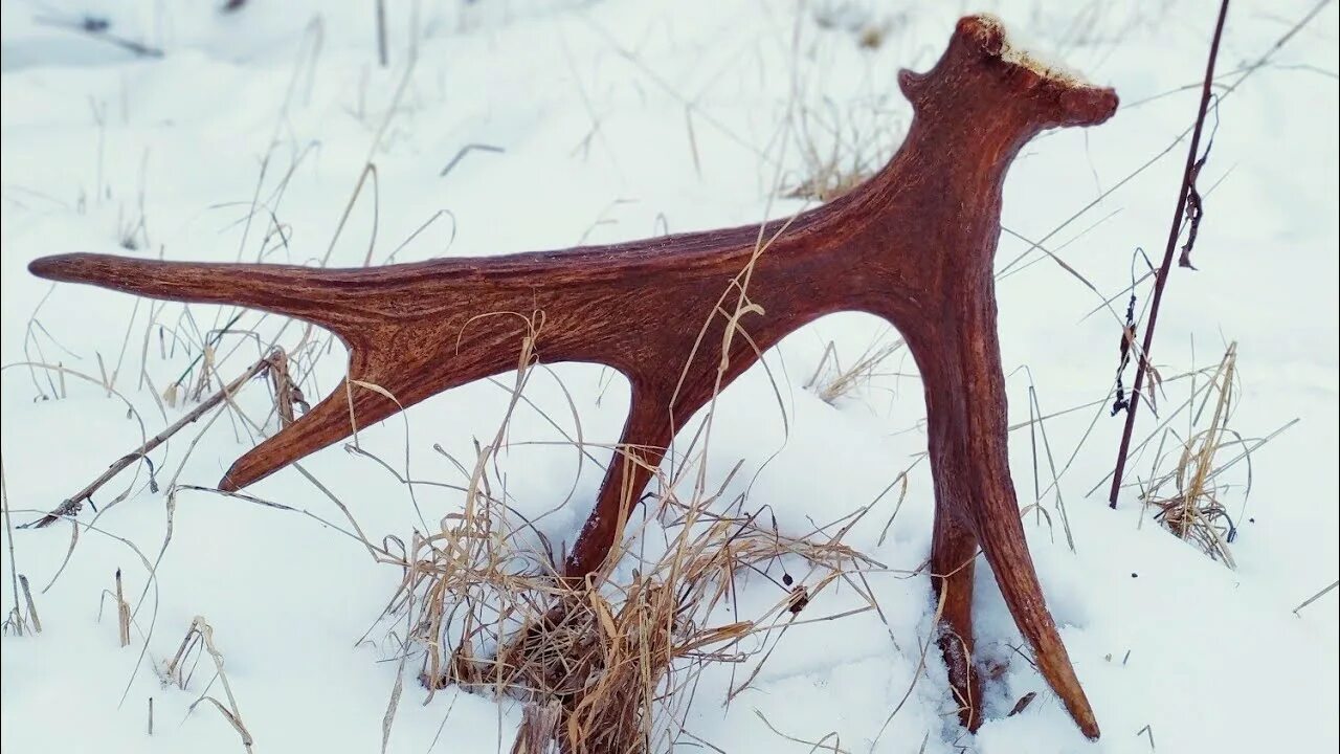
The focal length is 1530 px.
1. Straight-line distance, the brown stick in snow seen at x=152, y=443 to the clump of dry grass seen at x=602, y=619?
The distance from the brown stick in snow seen at x=152, y=443 to the clump of dry grass seen at x=602, y=619 is 316 mm.
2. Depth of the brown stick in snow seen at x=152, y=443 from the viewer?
The brown stick in snow seen at x=152, y=443 sits 934 mm from the camera.
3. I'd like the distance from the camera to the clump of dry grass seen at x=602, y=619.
The estimated depth of the clump of dry grass seen at x=602, y=619 from the camera is 817 mm.
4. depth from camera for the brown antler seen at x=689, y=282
The brown antler seen at x=689, y=282 has a depth from the camera of 814 mm.
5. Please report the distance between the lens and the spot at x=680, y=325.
Seen from the camera, the spot at x=680, y=325 lies at a depth of 826 mm.
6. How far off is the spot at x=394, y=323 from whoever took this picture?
Along the camera's viewing axis, the spot at x=394, y=323 is 793 mm out.
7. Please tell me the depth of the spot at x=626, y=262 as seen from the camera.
From the look of it, the spot at x=626, y=262 is 802 mm from the camera.
